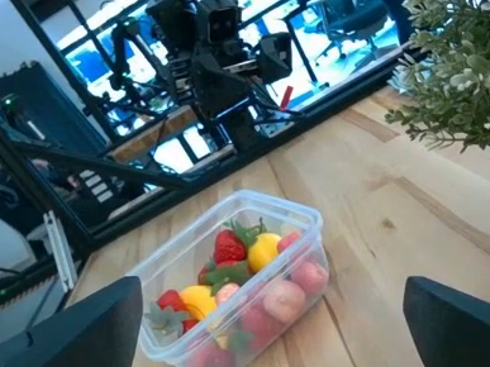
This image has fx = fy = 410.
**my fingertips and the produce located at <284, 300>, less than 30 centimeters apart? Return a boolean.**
true

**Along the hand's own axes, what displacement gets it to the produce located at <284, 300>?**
right 1.8 centimeters, down 11.1 centimeters, forward 18.2 centimeters

